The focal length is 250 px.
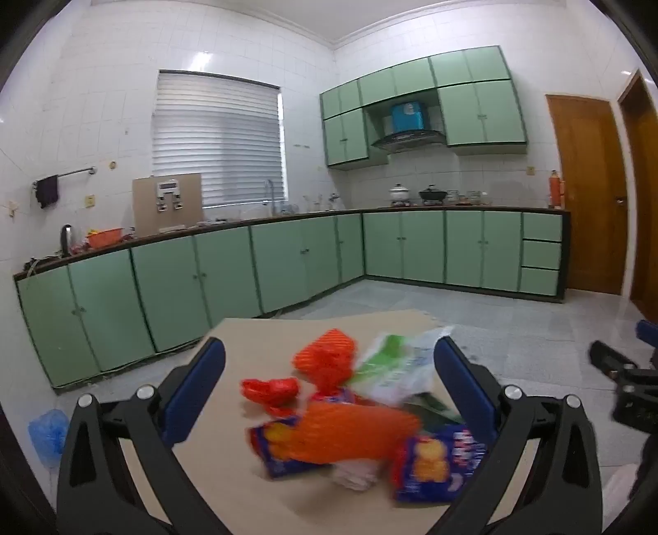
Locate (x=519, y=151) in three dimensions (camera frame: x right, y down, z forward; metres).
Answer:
(1.851, -1.170, 1.759)

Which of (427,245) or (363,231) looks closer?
(427,245)

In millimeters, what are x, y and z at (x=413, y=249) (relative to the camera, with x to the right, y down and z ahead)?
(822, -208, 2432)

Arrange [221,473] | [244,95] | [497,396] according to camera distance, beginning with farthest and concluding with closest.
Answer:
[244,95] > [221,473] > [497,396]

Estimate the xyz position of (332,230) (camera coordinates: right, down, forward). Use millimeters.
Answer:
(9, -382, 2416)

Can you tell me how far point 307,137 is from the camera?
110.26 inches

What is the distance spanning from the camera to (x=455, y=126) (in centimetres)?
190.9

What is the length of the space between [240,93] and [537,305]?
3.482 meters

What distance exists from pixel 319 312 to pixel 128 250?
1.522 meters

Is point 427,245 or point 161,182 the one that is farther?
point 427,245

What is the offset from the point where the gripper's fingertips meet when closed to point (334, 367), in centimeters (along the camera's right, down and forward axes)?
(0.6, 10.4, 21.2)

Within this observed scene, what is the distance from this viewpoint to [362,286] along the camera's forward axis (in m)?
2.647

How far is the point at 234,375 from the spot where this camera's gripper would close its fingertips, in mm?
383

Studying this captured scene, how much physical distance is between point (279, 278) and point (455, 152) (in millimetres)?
2174

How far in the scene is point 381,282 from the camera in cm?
273.4

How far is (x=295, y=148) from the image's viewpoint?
2689 millimetres

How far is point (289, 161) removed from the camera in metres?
2.656

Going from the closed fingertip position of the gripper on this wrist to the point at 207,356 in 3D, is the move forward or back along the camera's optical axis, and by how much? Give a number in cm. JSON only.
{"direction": "back", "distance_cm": 4.2}

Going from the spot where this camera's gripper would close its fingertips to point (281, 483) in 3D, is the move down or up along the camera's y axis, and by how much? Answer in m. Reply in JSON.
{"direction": "down", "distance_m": 0.204}

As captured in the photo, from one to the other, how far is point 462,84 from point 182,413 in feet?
9.151

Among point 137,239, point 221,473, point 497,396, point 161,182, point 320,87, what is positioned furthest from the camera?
point 320,87

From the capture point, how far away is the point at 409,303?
2048 millimetres

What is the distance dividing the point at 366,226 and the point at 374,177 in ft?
2.806

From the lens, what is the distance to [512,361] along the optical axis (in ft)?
3.385

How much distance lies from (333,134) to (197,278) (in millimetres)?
2419

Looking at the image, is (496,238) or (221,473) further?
(496,238)

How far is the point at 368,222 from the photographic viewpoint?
2.727m
